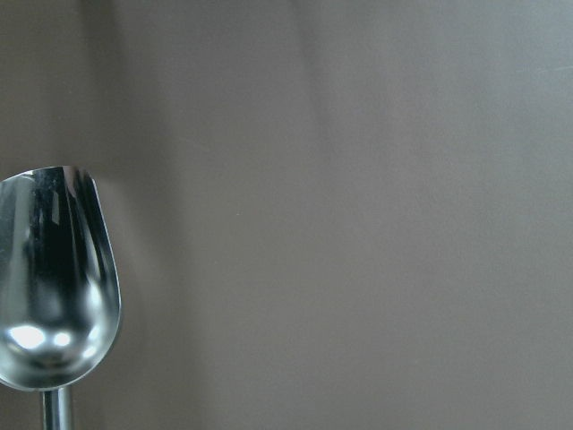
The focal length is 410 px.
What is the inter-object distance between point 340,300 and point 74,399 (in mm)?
215

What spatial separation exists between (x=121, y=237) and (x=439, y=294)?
24.5cm

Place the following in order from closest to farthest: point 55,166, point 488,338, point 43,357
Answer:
point 43,357 → point 55,166 → point 488,338

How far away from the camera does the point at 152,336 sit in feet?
1.02

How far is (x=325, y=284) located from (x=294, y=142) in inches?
4.32

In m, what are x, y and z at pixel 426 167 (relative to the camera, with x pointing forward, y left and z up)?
(0.315, -0.106, 0.035)

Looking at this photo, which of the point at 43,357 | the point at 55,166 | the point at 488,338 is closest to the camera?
the point at 43,357

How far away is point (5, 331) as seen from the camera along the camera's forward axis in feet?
0.87

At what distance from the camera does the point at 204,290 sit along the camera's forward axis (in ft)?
1.02

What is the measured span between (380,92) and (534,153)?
0.13m

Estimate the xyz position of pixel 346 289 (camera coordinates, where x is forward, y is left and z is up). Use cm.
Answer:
(31.8, -4.5, -5.8)

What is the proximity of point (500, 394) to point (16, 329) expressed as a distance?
35.8cm

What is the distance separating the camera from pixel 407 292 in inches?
12.62

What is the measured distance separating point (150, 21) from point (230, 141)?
10.1 cm

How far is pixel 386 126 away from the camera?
311 millimetres

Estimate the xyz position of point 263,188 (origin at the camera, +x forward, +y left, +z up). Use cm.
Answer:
(30.9, 1.8, 1.9)

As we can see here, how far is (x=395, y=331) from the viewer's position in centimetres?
32.2

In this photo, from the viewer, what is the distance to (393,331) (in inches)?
12.68

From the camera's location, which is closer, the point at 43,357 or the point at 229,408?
the point at 43,357

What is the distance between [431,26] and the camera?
308mm

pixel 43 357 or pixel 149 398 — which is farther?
pixel 149 398

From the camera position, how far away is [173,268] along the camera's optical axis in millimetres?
310

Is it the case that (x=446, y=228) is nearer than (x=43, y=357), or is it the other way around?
(x=43, y=357)
